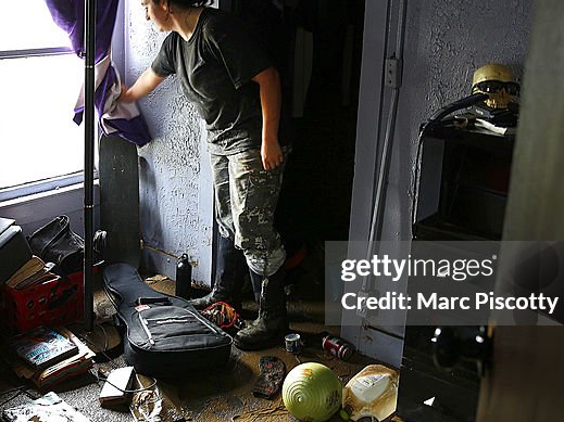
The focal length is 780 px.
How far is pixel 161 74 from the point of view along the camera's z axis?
365 centimetres

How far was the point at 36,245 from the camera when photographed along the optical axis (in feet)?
12.3

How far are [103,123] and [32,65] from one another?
0.47m

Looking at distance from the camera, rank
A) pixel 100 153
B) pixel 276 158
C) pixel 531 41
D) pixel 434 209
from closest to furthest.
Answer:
pixel 531 41 → pixel 434 209 → pixel 276 158 → pixel 100 153

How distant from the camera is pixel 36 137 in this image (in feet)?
12.9

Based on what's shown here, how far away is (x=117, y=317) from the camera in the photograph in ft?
11.7

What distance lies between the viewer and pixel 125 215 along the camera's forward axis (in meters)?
4.16

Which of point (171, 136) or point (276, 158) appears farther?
point (171, 136)

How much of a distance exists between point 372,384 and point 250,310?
36.6 inches

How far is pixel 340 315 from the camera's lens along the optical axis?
3.85 metres

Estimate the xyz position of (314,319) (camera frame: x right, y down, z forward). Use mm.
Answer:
(156, 535, 3913)

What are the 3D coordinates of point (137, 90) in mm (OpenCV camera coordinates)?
(-718, -599, 3775)

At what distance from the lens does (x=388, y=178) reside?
335cm

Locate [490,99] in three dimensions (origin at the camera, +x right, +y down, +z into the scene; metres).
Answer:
(0.70, -0.38, 2.67)

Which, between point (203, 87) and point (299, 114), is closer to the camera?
point (203, 87)

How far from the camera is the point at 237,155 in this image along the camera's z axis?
3.48 meters

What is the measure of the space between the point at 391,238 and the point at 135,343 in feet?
3.86

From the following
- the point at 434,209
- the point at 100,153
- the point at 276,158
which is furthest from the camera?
the point at 100,153

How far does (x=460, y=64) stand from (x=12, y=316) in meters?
2.22

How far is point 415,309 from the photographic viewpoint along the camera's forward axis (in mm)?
3002

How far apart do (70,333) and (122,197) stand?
894mm

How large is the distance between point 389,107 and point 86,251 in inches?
60.9

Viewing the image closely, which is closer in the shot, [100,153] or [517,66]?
[517,66]
